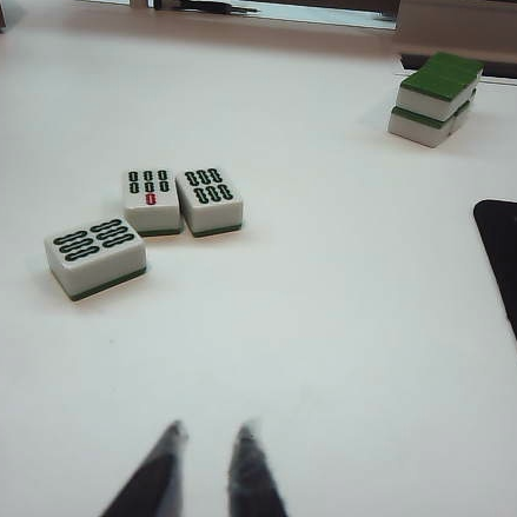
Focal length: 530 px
fingertip-to-mahjong tile at column 92, row 257 lateral offset	Left: 7.8 cm.
end effector to the mahjong tile at column 92, row 257 axial	16.7 cm.
